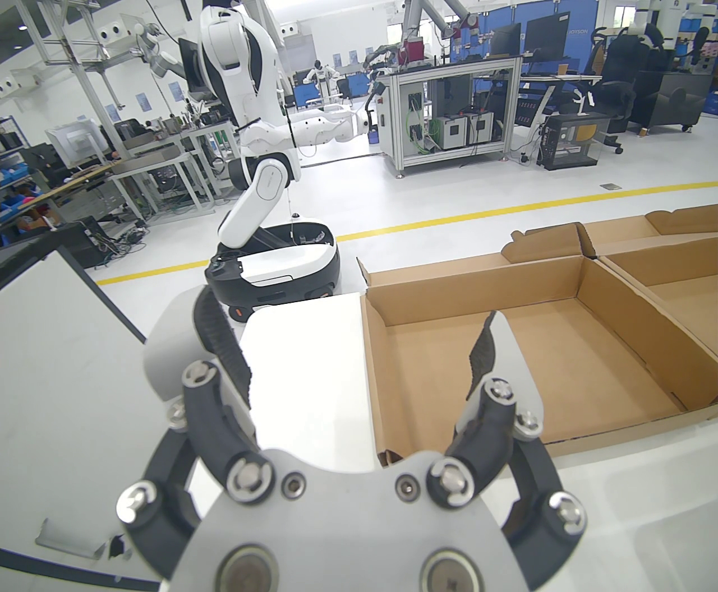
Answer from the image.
### For my depth test, please say which of the spot at pixel x=473, y=324 and the spot at pixel x=612, y=134 is the farther object.
spot at pixel x=612, y=134

### depth of the spot at pixel x=357, y=218
Measure in meters. Digits only.
2.39

### Say the depth of the spot at pixel x=136, y=260. Measure in meters. Digits only.
2.64

### If you measured straight from the spot at pixel x=458, y=210 to the spot at pixel x=357, y=218 with a ruler, what would you get in meters? Digits only.
0.85

### In this photo, does the spot at pixel x=385, y=28 lie less than 6 meters from the point the shot was taken from? (Y/N)
Y.

### Camera distance of the spot at pixel x=351, y=60 in meters? Digits only.
4.32

